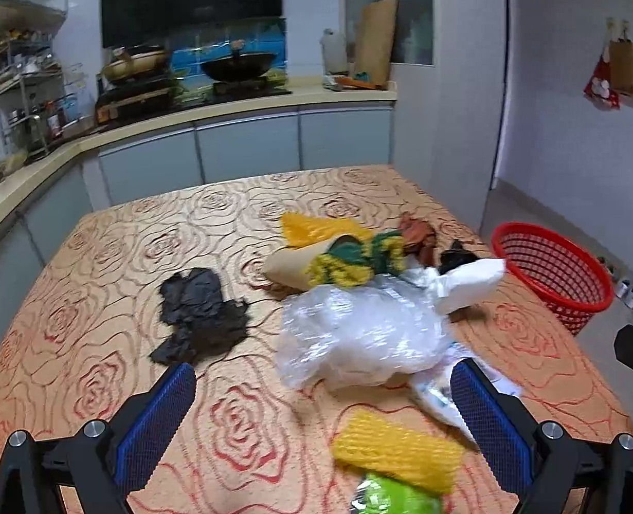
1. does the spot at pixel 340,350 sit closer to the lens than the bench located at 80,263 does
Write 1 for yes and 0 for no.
1
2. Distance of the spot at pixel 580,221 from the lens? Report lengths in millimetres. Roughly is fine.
Approximately 1581 millimeters
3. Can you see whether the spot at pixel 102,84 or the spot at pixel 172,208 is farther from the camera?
The spot at pixel 102,84
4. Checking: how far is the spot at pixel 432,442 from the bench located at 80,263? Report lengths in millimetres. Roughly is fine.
Approximately 489 millimeters
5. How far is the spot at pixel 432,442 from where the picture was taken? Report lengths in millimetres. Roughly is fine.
Approximately 162 millimeters
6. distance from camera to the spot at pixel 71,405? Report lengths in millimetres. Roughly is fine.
Approximately 193 millimeters
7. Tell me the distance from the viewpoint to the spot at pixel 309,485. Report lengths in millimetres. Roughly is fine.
Approximately 159 millimeters
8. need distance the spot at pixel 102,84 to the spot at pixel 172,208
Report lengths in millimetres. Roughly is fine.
Approximately 1213 millimeters
